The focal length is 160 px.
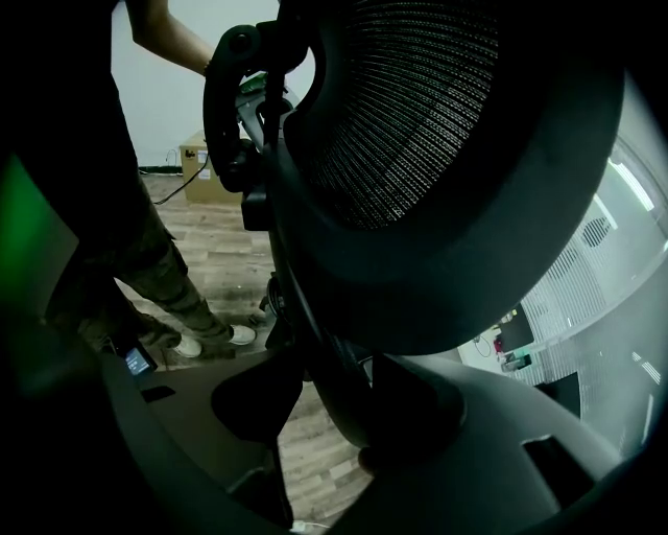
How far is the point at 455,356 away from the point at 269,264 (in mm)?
1300

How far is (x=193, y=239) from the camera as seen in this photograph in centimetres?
99.2

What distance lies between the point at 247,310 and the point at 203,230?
31.60 inches

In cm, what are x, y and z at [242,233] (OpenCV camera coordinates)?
(-79.9, -29.6, 123.0)

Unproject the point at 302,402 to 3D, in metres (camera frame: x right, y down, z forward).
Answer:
(-0.201, 0.811, 0.770)

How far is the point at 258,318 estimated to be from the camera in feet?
3.128

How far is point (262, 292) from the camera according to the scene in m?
1.057

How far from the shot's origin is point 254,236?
126.6 centimetres

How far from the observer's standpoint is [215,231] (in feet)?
3.681

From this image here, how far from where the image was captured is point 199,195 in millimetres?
1146

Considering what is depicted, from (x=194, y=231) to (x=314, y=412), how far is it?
5.222ft

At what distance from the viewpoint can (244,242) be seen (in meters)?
1.193

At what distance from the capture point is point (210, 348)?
73.0 centimetres

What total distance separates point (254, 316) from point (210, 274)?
44.0 cm

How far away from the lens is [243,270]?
107.6 cm

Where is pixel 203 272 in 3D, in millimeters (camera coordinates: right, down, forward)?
(-934, 30, 921)
